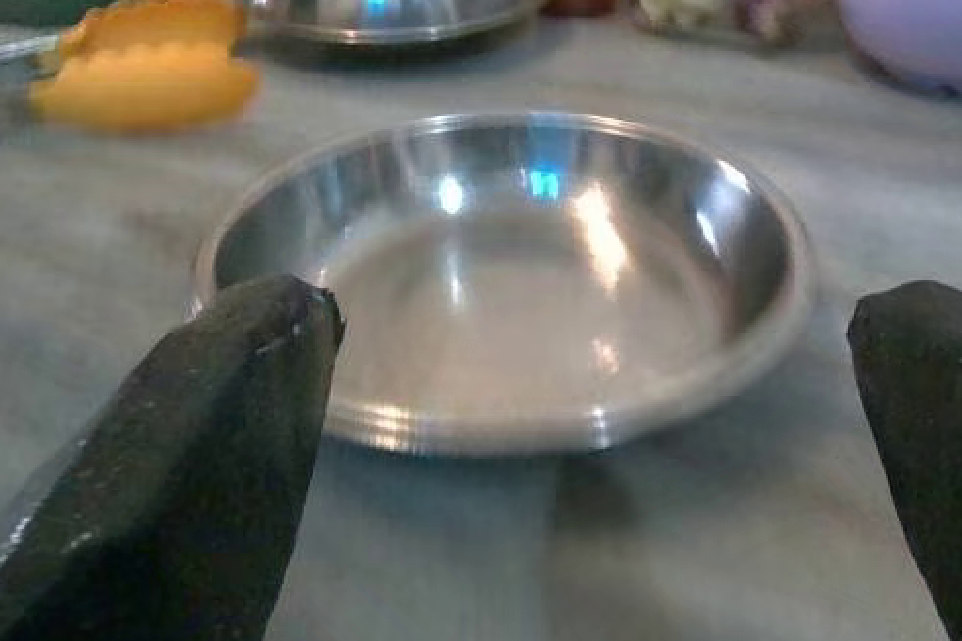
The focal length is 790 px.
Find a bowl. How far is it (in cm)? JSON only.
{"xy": [508, 271], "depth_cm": 22.8}
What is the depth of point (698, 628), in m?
0.140
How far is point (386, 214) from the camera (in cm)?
23.8
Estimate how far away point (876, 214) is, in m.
0.267
